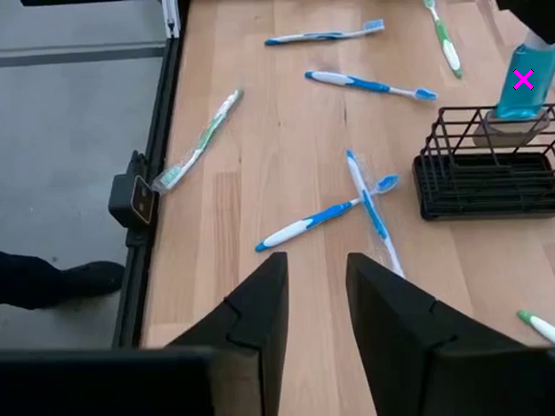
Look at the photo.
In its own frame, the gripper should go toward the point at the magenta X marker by 7.2 inches to the right and 1.8 inches up.
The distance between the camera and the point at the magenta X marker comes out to 12.0 inches.
